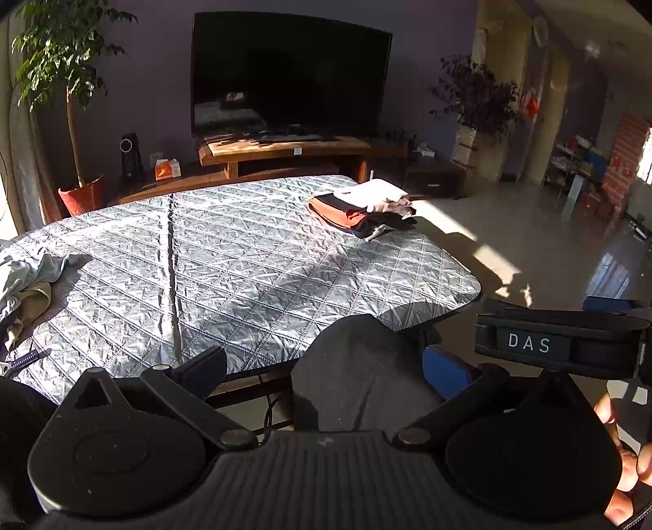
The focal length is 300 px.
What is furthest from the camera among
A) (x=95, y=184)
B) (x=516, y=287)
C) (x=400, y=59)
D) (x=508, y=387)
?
(x=400, y=59)

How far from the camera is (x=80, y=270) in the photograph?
0.518 meters

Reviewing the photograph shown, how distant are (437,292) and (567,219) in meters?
3.040

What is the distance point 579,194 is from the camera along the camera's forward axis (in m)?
3.096

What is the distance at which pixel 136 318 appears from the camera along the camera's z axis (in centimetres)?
44.5

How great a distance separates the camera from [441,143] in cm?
217.4

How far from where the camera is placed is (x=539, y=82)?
2.281 meters

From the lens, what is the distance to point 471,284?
0.612 metres

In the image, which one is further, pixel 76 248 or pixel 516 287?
pixel 516 287

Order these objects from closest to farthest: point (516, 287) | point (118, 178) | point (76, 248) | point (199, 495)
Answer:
point (199, 495) → point (76, 248) → point (118, 178) → point (516, 287)

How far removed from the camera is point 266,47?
1099mm

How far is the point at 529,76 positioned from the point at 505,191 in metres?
1.419

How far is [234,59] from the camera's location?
1.077m

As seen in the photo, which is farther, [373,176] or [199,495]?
[373,176]

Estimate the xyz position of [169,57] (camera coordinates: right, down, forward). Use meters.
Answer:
(-0.727, -1.032, 1.007)

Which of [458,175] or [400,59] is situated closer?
[400,59]

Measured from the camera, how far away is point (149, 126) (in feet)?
3.831

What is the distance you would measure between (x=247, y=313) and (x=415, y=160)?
6.023 feet

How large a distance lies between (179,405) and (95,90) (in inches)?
60.48

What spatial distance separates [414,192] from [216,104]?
1.322 m

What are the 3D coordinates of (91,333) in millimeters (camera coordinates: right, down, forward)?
(-399, 96, 400)

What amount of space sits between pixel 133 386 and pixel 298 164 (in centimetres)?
150.8

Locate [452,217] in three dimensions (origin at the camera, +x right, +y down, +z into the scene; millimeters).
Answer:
(849, -397, 1865)
